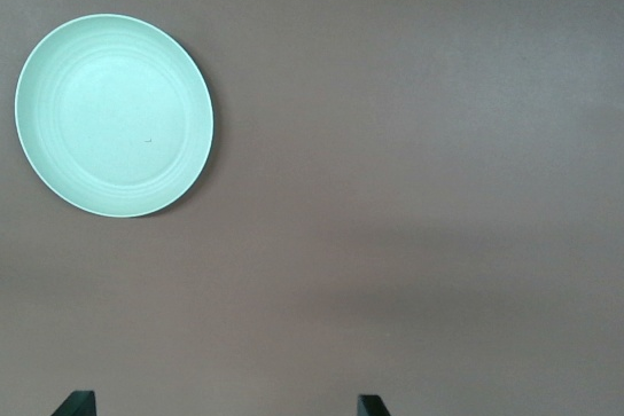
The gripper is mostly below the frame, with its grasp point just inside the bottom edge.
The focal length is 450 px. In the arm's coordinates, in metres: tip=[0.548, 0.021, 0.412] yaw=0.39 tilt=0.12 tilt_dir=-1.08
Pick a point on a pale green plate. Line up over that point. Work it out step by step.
Pale green plate: at (115, 112)
Where the gripper would land: (243, 213)
Offset right in the picture ≈ -0.149 m
Offset up in the picture ≈ 0.123 m
Picture right, in the arm's axes = (cos(yaw), sin(yaw)) = (cos(0.39), sin(0.39)) = (0.925, 0.380)
Picture up, in the arm's axes = (-sin(yaw), cos(yaw)) = (-0.380, 0.925)
Move = offset right × picture right + offset up × picture up = -0.149 × (0.925, 0.380) + 0.123 × (-0.380, 0.925) = (-0.185, 0.057) m
New position = tip + move = (0.548, 0.021) + (-0.185, 0.057) = (0.363, 0.078) m
Distance to move = √((-0.185)² + 0.057²) = 0.194 m
Lined up before moving (within 0.02 m)? 0.194 ≥ 0.02, so no
